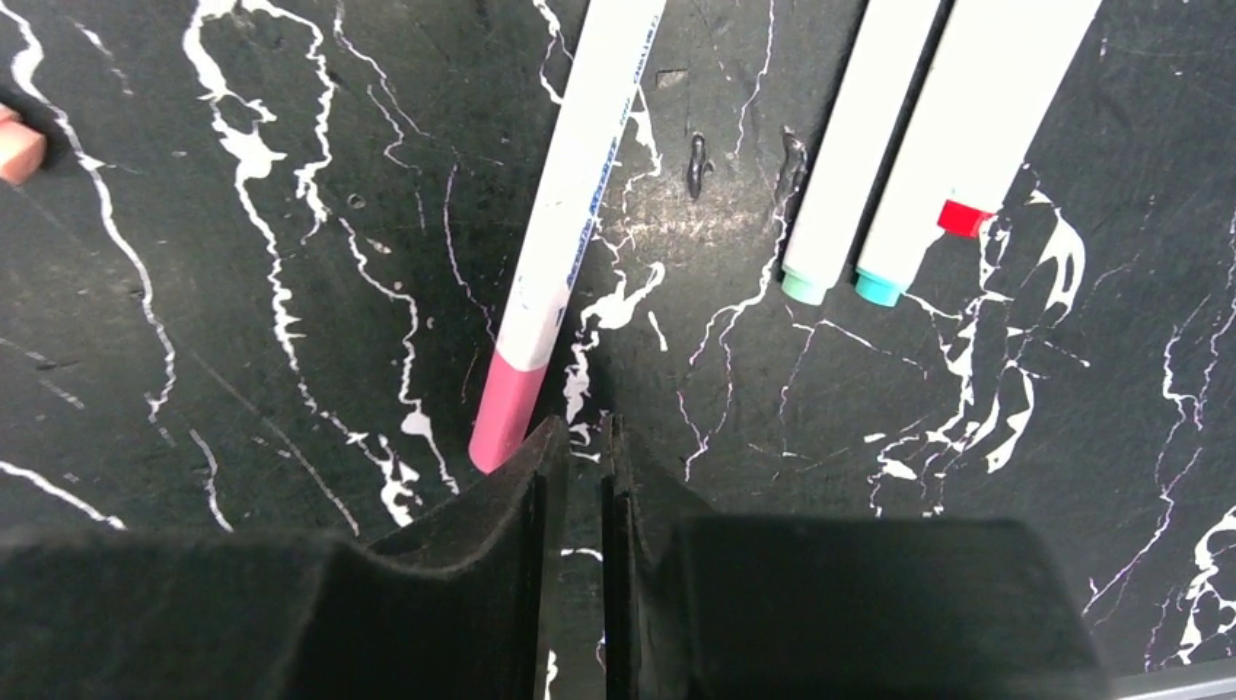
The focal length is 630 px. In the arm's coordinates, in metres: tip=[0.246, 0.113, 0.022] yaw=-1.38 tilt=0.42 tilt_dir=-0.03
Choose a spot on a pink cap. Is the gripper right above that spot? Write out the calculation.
Pink cap: at (512, 387)
Spot straight below the gripper: (580, 403)
Error right in the image ≈ -0.015 m
Error up in the image ≈ 0.011 m
Image right, in the arm's axes = (cos(yaw), sin(yaw)) = (cos(-1.38), sin(-1.38)) = (0.190, -0.982)
Image up, in the arm's axes = (-sin(yaw), cos(yaw)) = (0.982, 0.190)
Move = error right × image right + error up × image up = -0.015 × (0.190, -0.982) + 0.011 × (0.982, 0.190) = (0.008, 0.017) m
New position = tip + move = (0.246, 0.113) + (0.008, 0.017) = (0.254, 0.130) m
Length of the move = √(0.008² + 0.017²) = 0.019 m
Lined up (within 0.02 m)? 0.019 < 0.02, so yes
